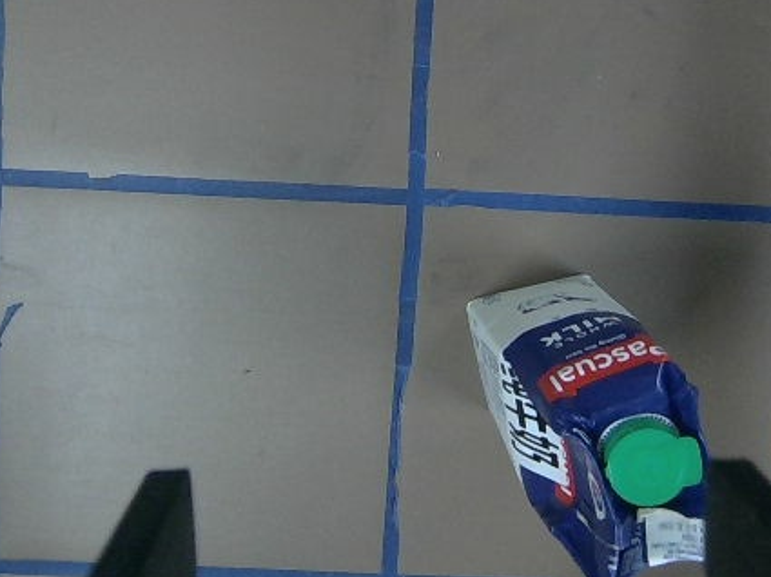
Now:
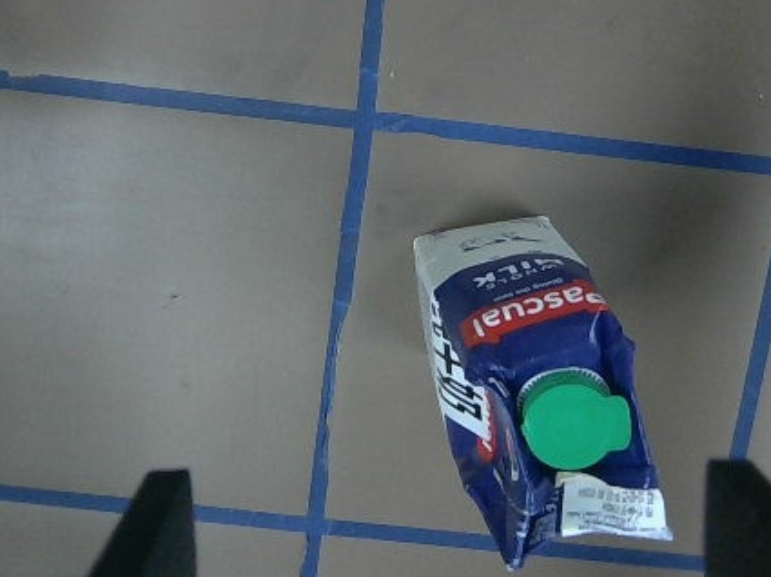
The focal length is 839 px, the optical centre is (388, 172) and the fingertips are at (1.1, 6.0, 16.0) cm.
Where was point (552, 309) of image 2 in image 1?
[620, 362]
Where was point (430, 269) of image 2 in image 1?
[493, 331]
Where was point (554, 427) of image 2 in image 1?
[634, 468]
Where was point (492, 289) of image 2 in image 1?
[561, 347]
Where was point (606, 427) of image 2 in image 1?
[680, 465]
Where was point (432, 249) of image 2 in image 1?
[489, 312]
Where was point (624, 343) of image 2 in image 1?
[688, 389]
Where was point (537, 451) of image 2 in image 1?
[620, 491]
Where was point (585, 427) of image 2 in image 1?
[661, 466]
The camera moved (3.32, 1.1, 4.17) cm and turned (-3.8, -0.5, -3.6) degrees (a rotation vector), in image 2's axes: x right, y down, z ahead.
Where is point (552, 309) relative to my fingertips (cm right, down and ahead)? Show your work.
Same point in image 1: (620, 362)
Lens distortion: small
With the camera's turn undone = (620, 362) rotated by (3.8, 0.5, 3.6) degrees = (614, 319)
Shift in x = 614 - 552 = 62 px
Pixels from centre = 614 - 388 = 226 px
Depth = (focal length * move right - pixels from centre * move ahead) / shift = (839 * 3.32 - 226 * 4.17) / 62 = (2785.48 - 942.42) / 62 = 1843.06 / 62 = 29.7 cm
Right of the camera = (x - centre x) * depth / focal length = (552 - 388) * 29.7 / 839 = 5.8 cm
Down from the camera = (y - centre y) * depth / focal length = (309 - 172) * 29.7 / 839 = 4.8 cm
From the fingertips = (right, down, depth) - fingertips = (5.8, 4.8, 29.7) - (1.1, 6.0, 16.0) = (4.7, -1.2, 13.7) cm
Between the fingers? no
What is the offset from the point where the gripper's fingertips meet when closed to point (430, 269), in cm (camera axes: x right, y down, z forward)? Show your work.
Same point in image 1: (493, 331)
Lens distortion: small
With the camera's turn undone = (493, 331) rotated by (3.8, 0.5, 3.6) degrees = (491, 281)
Shift in x = 491 - 430 = 61 px
Pixels from centre = 491 - 388 = 103 px
Depth = (focal length * move right - pixels from centre * move ahead) / shift = (839 * 3.32 - 103 * 4.17) / 61 = (2785.48 - 429.51) / 61 = 2355.97 / 61 = 38.6 cm
Right of the camera = (x - centre x) * depth / focal length = (430 - 388) * 38.6 / 839 = 1.9 cm
Down from the camera = (y - centre y) * depth / focal length = (269 - 172) * 38.6 / 839 = 4.5 cm
From the fingertips = (right, down, depth) - fingertips = (1.9, 4.5, 38.6) - (1.1, 6.0, 16.0) = (0.8, -1.5, 22.6) cm
Between the fingers? no
